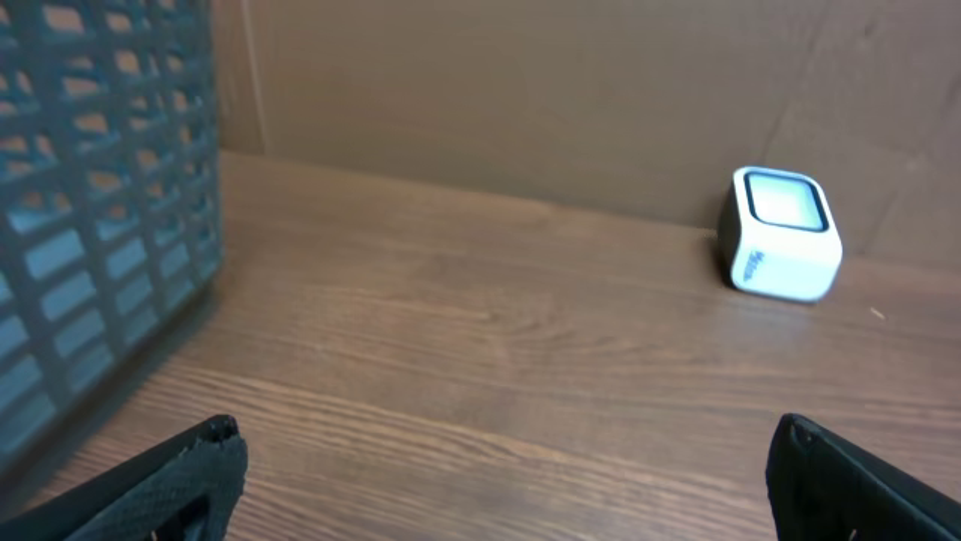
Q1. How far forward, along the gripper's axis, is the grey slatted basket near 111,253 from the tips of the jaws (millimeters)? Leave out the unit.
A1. 154

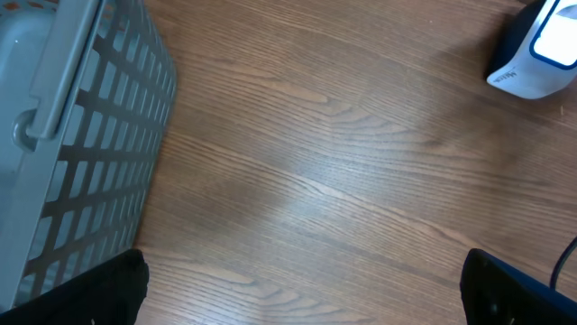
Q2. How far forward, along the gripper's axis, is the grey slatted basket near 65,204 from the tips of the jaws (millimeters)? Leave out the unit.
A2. 91

